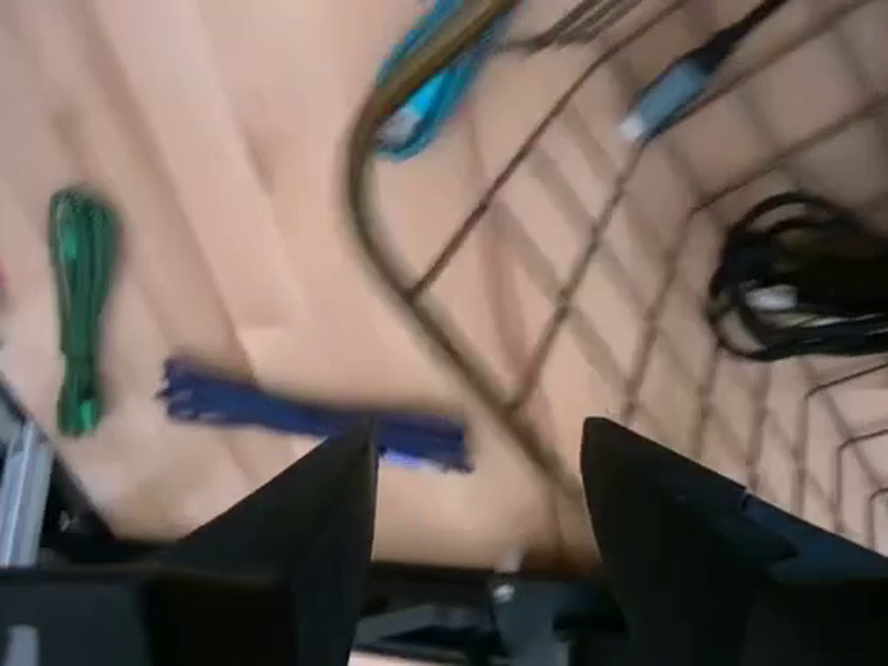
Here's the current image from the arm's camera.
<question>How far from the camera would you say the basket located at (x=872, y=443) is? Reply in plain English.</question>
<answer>It's about 9.1 inches away.</answer>
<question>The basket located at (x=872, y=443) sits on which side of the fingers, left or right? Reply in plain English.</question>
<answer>Confirmed: right.</answer>
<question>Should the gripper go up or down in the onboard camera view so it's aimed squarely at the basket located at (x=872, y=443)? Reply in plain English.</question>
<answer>It's down.</answer>
